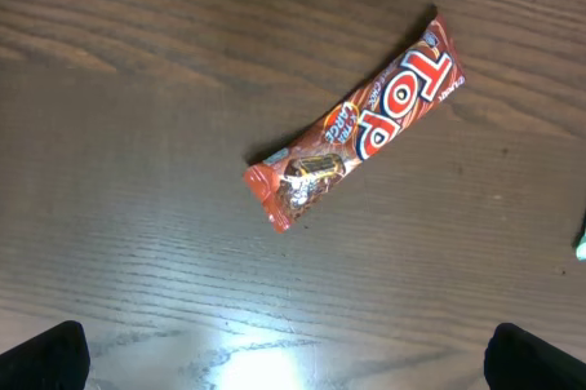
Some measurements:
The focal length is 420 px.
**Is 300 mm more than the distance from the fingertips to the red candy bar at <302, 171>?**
yep

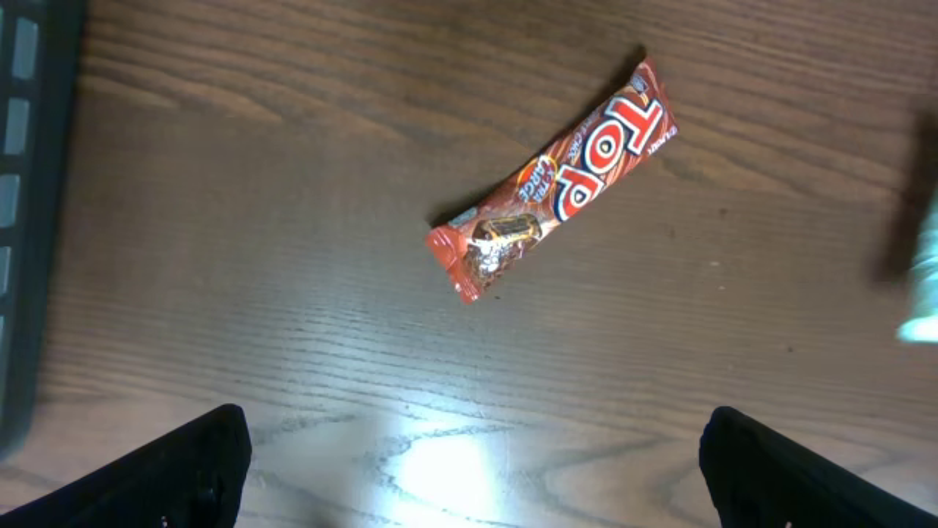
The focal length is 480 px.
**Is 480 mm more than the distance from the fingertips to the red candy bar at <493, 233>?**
yep

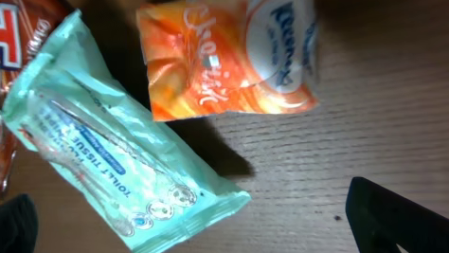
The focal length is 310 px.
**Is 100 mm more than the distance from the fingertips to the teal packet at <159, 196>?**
yep

